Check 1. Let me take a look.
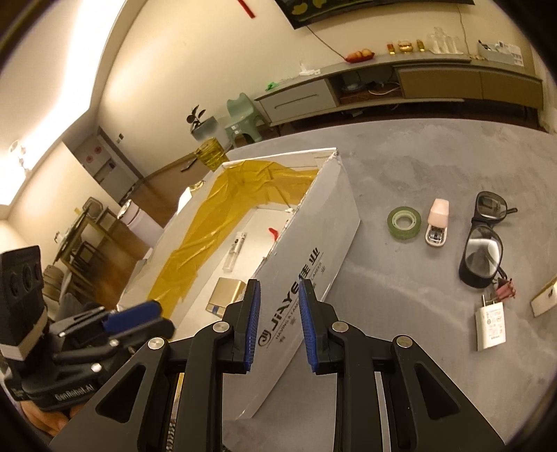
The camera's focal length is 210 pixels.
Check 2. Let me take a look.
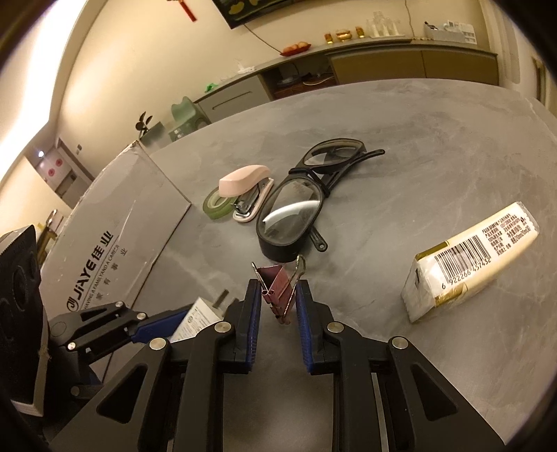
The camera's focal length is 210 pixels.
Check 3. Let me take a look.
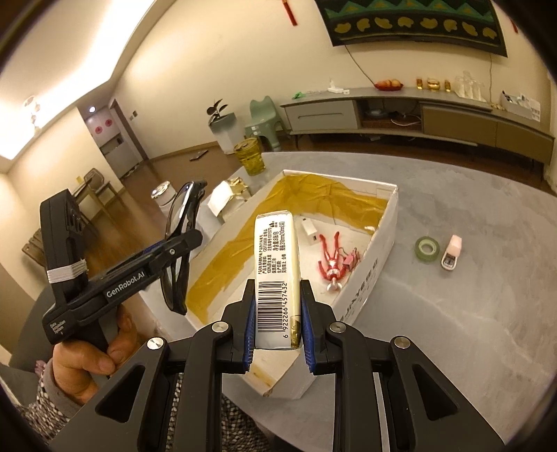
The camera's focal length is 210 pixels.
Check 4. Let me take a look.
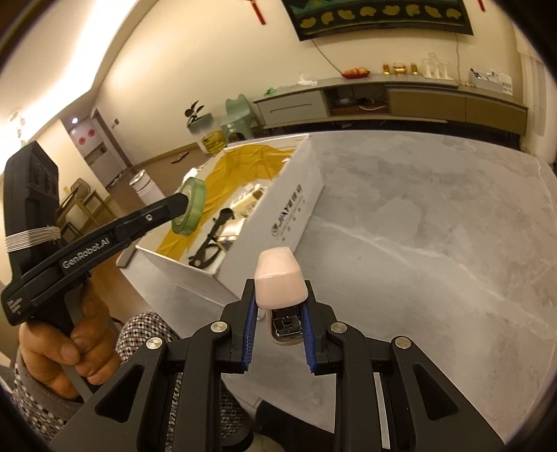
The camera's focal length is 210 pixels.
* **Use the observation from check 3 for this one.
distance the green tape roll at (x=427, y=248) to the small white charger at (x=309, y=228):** 0.224 meters
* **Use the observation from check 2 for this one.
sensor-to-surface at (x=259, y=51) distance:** 1.262 meters
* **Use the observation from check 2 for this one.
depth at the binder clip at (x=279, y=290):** 0.109 meters
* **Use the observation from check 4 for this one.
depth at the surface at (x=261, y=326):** 0.279 meters
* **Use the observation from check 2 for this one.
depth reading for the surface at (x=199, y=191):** 0.299 meters
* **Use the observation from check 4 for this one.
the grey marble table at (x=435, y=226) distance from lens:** 0.275 meters
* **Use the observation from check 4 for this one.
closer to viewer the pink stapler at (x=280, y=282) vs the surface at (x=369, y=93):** the pink stapler at (x=280, y=282)
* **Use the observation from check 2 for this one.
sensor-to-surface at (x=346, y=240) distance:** 0.151 meters
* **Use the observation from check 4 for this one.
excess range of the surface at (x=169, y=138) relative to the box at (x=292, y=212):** 2.771 meters
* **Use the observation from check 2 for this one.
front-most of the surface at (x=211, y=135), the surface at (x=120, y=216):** the surface at (x=120, y=216)
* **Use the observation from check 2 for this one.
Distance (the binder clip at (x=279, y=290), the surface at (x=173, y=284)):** 0.147 meters
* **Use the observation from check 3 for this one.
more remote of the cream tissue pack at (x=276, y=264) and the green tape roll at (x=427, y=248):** the green tape roll
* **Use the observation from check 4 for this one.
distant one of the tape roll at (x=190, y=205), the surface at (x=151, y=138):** the surface at (x=151, y=138)
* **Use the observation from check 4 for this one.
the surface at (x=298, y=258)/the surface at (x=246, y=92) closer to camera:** the surface at (x=298, y=258)
